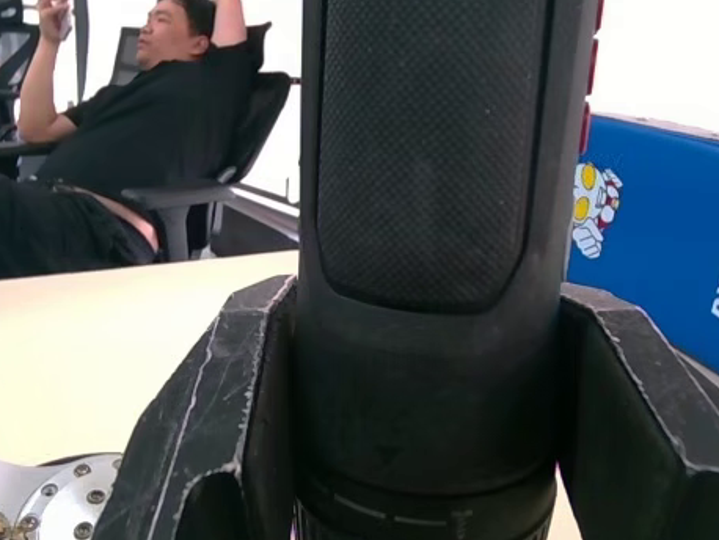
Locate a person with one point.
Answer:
(105,151)

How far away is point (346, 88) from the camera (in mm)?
63

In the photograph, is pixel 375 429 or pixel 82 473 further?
pixel 82 473

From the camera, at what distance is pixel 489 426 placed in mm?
73

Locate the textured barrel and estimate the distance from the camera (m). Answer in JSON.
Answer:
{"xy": [435, 88], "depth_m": 0.061}

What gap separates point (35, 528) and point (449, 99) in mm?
196

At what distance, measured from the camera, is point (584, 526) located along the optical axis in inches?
3.03

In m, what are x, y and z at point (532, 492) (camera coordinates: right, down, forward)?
(0.022, 0.028, 0.080)

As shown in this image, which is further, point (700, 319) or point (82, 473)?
point (700, 319)

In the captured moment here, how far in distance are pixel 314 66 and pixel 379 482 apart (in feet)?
0.161

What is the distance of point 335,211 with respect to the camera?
0.221 ft

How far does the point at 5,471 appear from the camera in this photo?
20.6cm

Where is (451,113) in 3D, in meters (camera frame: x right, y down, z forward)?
(0.009, -0.016, 0.061)

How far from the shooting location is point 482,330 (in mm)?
68

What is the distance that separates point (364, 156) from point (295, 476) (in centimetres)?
4.4

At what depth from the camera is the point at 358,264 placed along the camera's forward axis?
0.068 meters

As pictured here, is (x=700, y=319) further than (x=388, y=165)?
Yes

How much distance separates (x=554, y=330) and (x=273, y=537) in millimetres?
39

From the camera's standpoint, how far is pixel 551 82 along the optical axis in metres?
0.061
